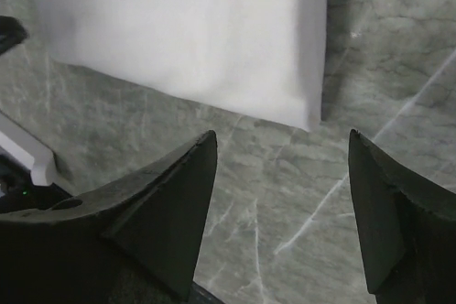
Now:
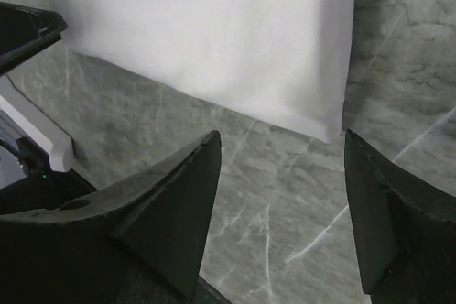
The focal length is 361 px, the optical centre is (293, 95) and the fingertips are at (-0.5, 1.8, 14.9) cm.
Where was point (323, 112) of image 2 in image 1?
[304, 103]
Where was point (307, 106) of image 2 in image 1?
[289, 99]
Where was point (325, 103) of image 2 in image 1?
[305, 96]
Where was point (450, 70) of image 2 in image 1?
[413, 57]
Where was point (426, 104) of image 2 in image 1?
[395, 90]
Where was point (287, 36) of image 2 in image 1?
[268, 33]
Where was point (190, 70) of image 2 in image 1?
[175, 72]
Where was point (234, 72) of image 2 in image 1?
[219, 72]
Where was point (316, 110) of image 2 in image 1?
[297, 102]
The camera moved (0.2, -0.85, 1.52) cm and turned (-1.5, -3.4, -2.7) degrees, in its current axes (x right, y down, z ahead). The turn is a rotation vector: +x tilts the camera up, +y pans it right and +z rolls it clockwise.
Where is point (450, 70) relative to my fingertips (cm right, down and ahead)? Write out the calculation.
Same point in image 1: (413, 57)
Lens distortion: small
Without the rotation = (413, 57) rotated by (1.5, 3.4, 2.7) degrees = (440, 53)
Disparity in y = 53 - 70 = -17 px
Pixels from centre = 53 - 95 = -42 px
Depth = (focal length × move down - pixels from centre × move ahead) / disparity = (361 × (-0.85) - (-42) × 1.52) / (-17) = (-306.85 - (-63.84)) / (-17) = -243.01 / (-17) = 14.3 cm
Right of the camera = (x - centre x) × depth / focal length = (450 - 293) × 14.3 / 361 = 6.2 cm
Down from the camera = (y - centre y) × depth / focal length = (70 - 95) × 14.3 / 361 = -1.0 cm
From the fingertips = (right, down, depth) - fingertips = (6.2, -1.0, 14.3) - (-0.5, 1.8, 14.9) = (6.7, -2.8, -0.6) cm
Would the fingertips close on that exact spot? no
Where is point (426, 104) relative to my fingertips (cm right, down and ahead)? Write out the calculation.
Same point in image 1: (395, 90)
Lens distortion: small
Without the rotation = (395, 90) rotated by (1.5, 3.4, 2.7) degrees = (419, 86)
Disparity in y = 86 - 104 = -18 px
Pixels from centre = 86 - 95 = -9 px
Depth = (focal length × move down - pixels from centre × move ahead) / disparity = (361 × (-0.85) - (-9) × 1.52) / (-18) = (-306.85 - (-13.68)) / (-18) = -293.17 / (-18) = 16.3 cm
Right of the camera = (x - centre x) × depth / focal length = (426 - 293) × 16.3 / 361 = 6.0 cm
Down from the camera = (y - centre y) × depth / focal length = (104 - 95) × 16.3 / 361 = 0.4 cm
From the fingertips = (right, down, depth) - fingertips = (6.0, 0.4, 16.3) - (-0.5, 1.8, 14.9) = (6.5, -1.4, 1.4) cm
Would the fingertips close on that exact spot? no
